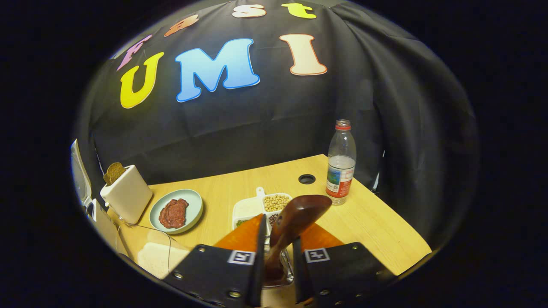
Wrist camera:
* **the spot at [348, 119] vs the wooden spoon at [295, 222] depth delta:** 477 mm
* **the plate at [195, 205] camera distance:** 325 mm
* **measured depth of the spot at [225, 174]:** 517 mm
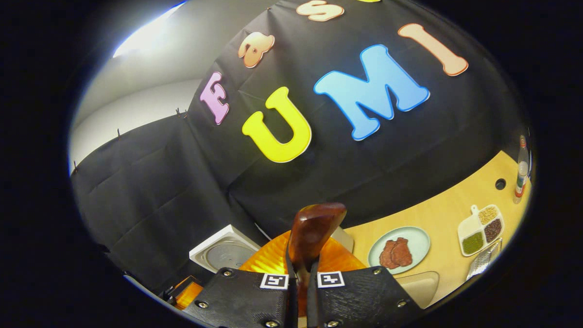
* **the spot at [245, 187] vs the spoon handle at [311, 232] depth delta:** 713 mm
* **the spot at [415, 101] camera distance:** 348 mm
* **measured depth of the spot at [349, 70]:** 423 mm
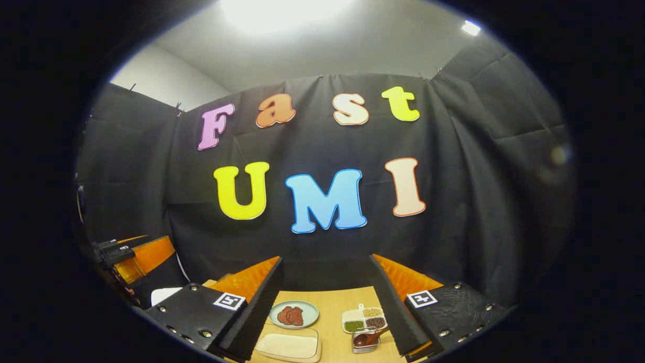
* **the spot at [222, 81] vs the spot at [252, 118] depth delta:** 798 mm
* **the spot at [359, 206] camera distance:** 723 mm
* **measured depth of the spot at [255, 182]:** 751 mm
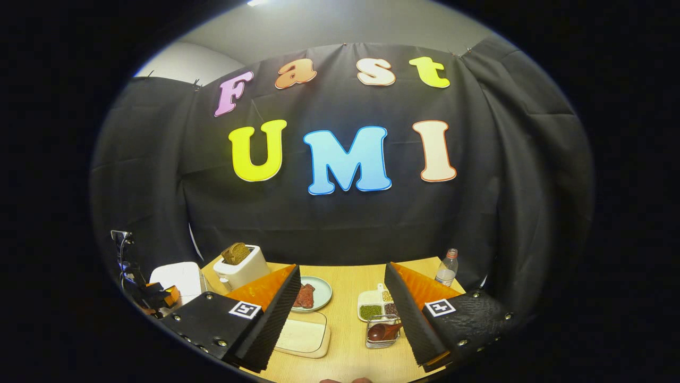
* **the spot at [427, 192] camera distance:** 654 mm
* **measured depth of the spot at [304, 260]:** 726 mm
